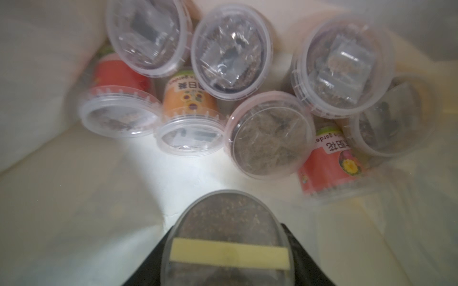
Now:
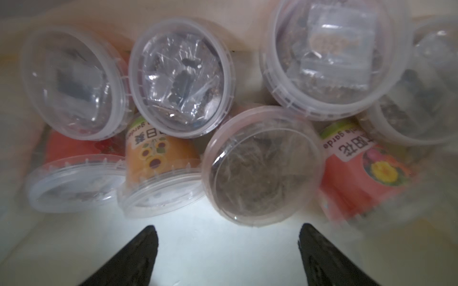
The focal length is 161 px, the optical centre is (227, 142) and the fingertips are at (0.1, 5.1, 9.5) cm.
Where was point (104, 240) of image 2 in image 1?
[119, 165]
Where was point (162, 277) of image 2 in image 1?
[165, 207]
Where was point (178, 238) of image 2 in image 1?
[183, 181]
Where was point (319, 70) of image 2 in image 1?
[329, 82]
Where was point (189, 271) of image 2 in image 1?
[187, 208]
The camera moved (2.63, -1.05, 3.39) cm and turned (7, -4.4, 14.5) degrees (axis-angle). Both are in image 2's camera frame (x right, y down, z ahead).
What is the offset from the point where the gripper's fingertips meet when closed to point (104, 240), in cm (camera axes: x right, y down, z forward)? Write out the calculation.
Match in image 1: (119, 165)
Lens distortion: small
With the camera's turn undone = (119, 165) rotated by (-7, 4.4, -14.5) degrees = (144, 209)
Disparity in x = 144 - 104 = 40 px
Pixels from centre = 144 - 227 = -83 px
Depth = (focal length · move right - pixels from centre · move ahead) / disparity = (161 · 2.63 - (-83) · 3.39) / 40 = (423.43 - (-281.37)) / 40 = 704.8 / 40 = 17.6 cm
Right of the camera ≈ -13.6 cm
Down from the camera ≈ 10.1 cm
From the fingertips = (right, down, depth) - fingertips = (-13.6, 10.1, 17.6) - (0.1, 5.1, 9.5) = (-13.7, 5.0, 8.1) cm
Between the fingers? no
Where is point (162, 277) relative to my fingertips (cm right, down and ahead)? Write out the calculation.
Match in image 1: (165, 207)
Lens distortion: small, but non-square pixels can throw off triangulation
Depth by eye ≈ 16.1 cm
Right of the camera ≈ -6.6 cm
Down from the camera ≈ 12.6 cm
From the fingertips = (right, down, depth) - fingertips = (-6.6, 12.6, 16.1) - (0.1, 5.1, 9.5) = (-6.7, 7.5, 6.6) cm
Between the fingers? no
